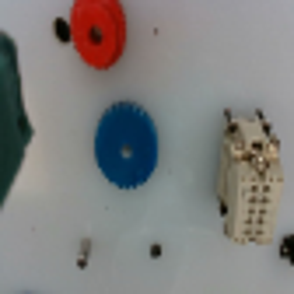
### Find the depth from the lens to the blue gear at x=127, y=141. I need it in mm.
254 mm.

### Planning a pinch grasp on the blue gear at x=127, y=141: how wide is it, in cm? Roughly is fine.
6 cm.

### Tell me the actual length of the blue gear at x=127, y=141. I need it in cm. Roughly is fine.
8 cm.

